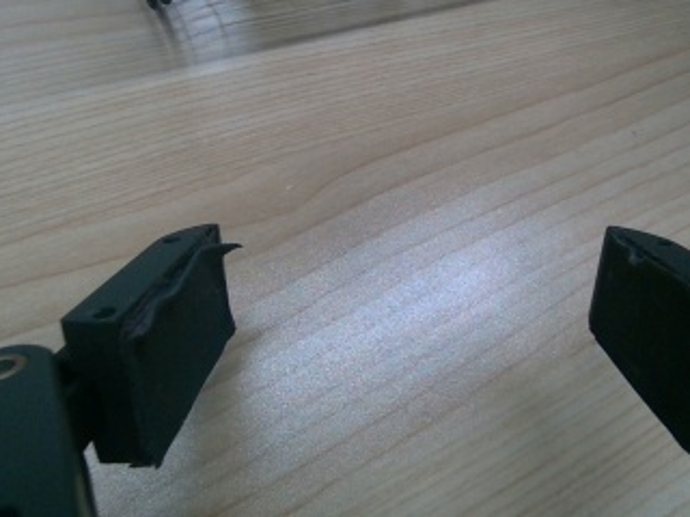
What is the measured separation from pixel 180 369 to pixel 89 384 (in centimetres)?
1.4

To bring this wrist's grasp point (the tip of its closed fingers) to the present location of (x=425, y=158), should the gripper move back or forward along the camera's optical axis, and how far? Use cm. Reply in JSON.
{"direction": "forward", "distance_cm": 3.5}

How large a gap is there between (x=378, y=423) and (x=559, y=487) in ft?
0.141

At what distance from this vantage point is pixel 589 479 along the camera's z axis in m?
0.102

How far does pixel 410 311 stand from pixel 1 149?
0.403 ft

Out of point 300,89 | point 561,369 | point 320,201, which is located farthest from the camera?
point 300,89

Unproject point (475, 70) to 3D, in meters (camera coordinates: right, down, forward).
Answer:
(0.048, -0.069, 0.167)

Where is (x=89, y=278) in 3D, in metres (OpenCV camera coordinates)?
(-0.063, 0.005, 0.120)

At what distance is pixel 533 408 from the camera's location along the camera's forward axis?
109mm

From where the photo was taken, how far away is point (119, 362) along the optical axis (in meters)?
0.066

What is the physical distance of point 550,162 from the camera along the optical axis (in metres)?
0.147

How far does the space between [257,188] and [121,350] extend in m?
0.078

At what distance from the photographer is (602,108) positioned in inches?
6.34

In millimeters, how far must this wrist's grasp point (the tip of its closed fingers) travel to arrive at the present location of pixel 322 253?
30

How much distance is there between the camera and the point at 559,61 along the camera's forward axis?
172 mm

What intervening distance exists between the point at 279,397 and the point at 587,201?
0.355 feet

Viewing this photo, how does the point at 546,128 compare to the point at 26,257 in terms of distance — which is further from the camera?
the point at 546,128

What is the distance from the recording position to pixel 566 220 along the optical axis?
13.6 centimetres

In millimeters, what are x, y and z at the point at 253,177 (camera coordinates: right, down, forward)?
(-26, -23, 138)

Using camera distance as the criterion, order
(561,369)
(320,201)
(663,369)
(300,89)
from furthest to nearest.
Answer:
1. (300,89)
2. (320,201)
3. (561,369)
4. (663,369)

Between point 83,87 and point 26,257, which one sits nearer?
point 26,257

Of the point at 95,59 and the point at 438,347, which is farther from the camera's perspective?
the point at 95,59

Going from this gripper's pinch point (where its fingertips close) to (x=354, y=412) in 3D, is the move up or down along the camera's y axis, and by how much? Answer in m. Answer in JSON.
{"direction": "down", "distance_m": 0.033}

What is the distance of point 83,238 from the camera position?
0.126m

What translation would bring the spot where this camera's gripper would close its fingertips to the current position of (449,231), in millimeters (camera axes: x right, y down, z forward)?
(11, -10, 22)

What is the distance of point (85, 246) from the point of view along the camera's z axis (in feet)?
0.409

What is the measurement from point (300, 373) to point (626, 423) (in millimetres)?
80
